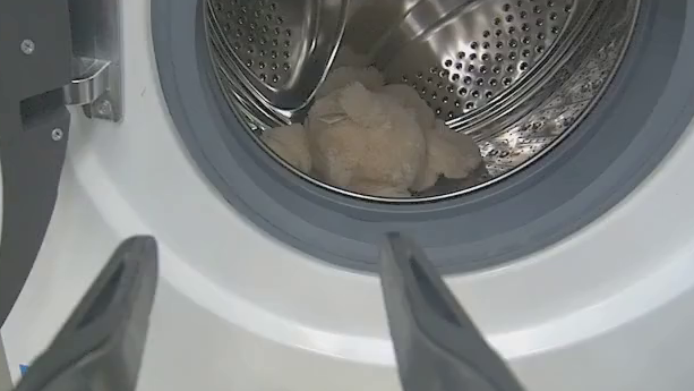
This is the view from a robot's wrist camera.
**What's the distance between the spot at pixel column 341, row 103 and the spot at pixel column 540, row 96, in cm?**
28.8 centimeters.

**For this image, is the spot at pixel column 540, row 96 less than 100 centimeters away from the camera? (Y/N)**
Y.

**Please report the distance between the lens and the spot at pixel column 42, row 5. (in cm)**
27.3 centimeters.

